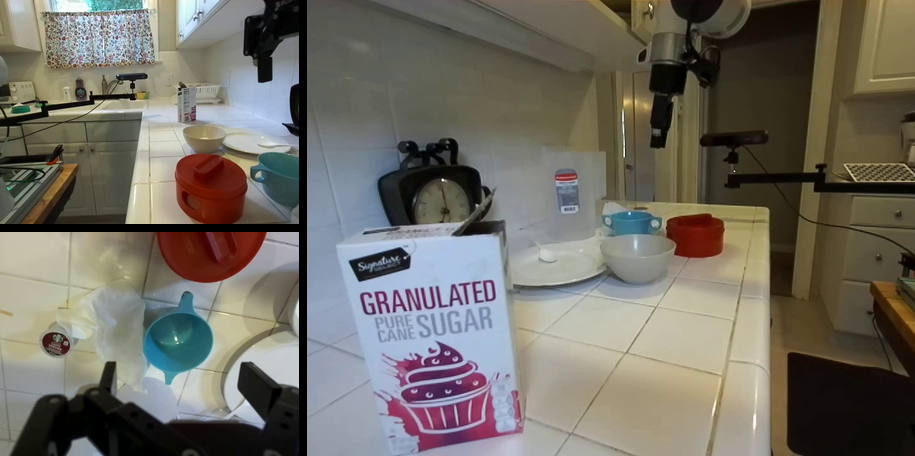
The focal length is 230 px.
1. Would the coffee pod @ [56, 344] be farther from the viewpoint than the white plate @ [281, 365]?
No
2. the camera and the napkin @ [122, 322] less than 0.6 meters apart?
Yes
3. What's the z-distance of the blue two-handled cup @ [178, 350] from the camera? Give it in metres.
0.376 meters
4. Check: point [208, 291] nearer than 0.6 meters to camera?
Yes
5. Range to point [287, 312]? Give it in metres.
0.377 meters
